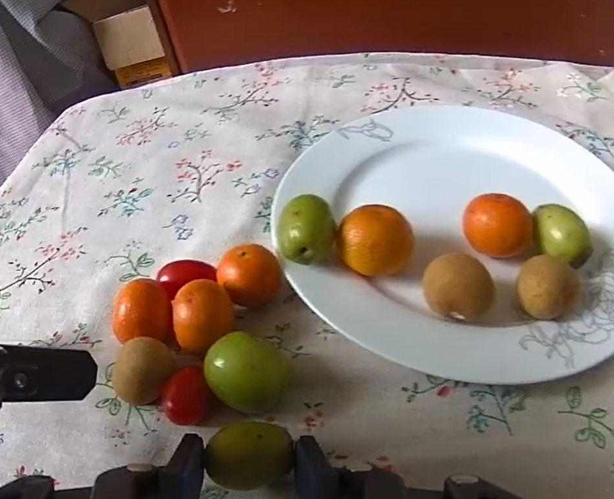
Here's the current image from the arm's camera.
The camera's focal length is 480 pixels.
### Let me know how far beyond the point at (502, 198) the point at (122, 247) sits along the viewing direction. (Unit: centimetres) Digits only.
6.2

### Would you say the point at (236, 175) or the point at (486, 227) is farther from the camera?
point at (236, 175)

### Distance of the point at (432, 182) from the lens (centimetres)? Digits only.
27.1

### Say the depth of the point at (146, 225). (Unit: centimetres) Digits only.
28.7

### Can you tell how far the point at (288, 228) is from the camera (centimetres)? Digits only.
21.1

